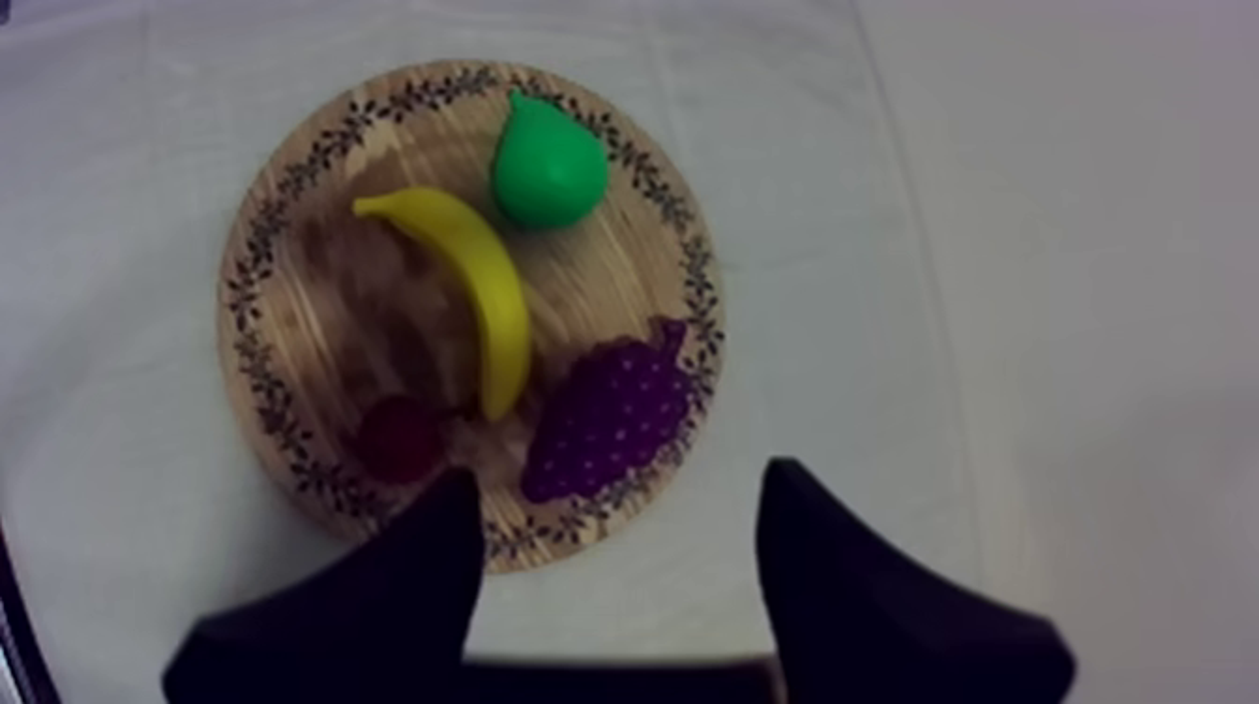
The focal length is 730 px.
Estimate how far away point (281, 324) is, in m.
0.366
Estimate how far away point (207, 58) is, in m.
0.353
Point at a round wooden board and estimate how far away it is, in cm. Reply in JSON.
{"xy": [347, 326], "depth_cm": 38.5}
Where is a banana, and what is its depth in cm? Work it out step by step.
Position in the image: (426, 210)
Edges: (403, 189), (525, 380)
Span in pixels = sqrt((525 - 403)**2 + (380 - 189)**2) = 227 px
Real span ~ 12.8 cm
Depth = focal length * real span / span in pixels = 730 * 12.8 / 227 = 41.2 cm
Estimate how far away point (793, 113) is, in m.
0.510
